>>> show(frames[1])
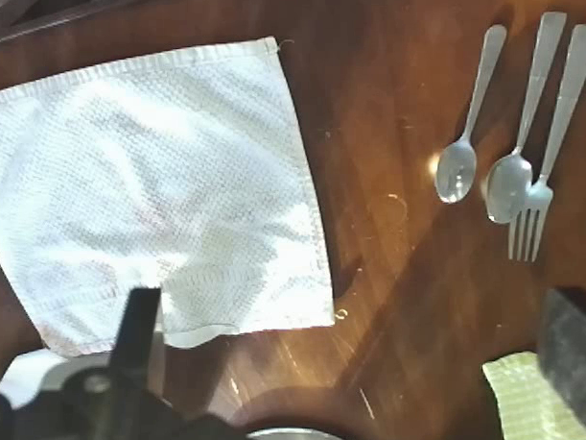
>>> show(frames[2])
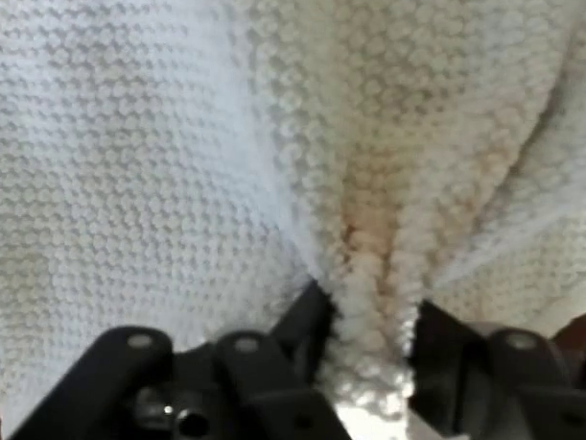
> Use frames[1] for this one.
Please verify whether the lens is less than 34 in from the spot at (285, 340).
yes
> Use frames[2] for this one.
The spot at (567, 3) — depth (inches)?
about 6.2 in
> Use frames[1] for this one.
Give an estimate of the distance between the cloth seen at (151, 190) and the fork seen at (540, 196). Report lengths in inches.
about 12.1 in
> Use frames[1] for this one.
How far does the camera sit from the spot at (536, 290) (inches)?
about 24.6 in
